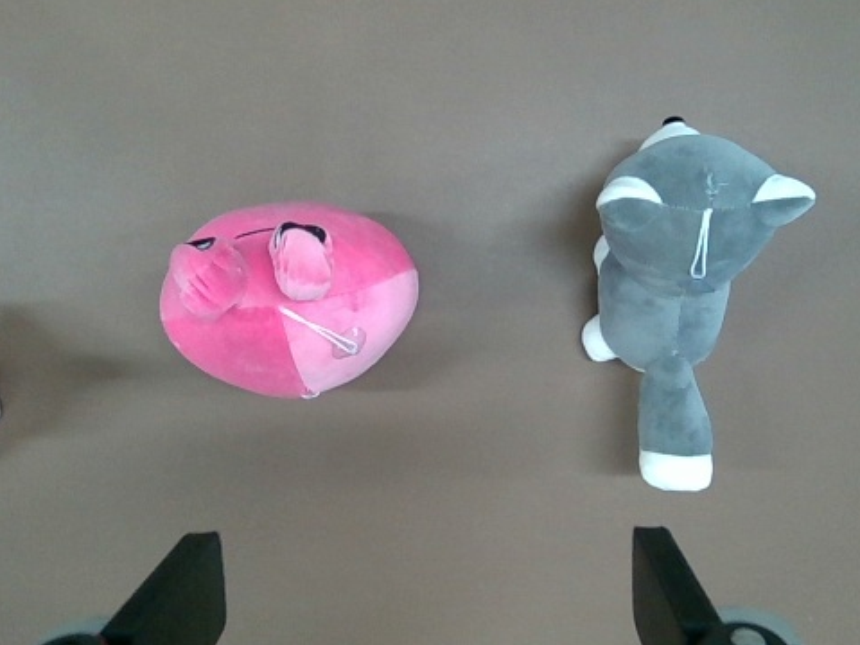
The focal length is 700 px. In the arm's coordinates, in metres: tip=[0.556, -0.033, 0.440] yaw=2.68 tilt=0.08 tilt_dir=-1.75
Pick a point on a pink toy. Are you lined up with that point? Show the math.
Pink toy: at (284, 299)
Where the gripper would land: (470, 338)
Offset right in the image ≈ -0.115 m
Offset up in the image ≈ 0.045 m
Image right, in the arm's axes = (cos(yaw), sin(yaw)) = (cos(2.68), sin(2.68)) = (-0.895, 0.445)
Image up, in the arm's axes = (-sin(yaw), cos(yaw)) = (-0.445, -0.895)
Move = offset right × image right + offset up × image up = -0.115 × (-0.895, 0.445) + 0.045 × (-0.445, -0.895) = (0.083, -0.091) m
Goal = tip + move = (0.556, -0.033) + (0.083, -0.091) = (0.639, -0.124) m
Distance to move = √(0.083² + (-0.091)²) = 0.123 m
Lined up (within 0.02 m)? 0.123 ≥ 0.02, so no
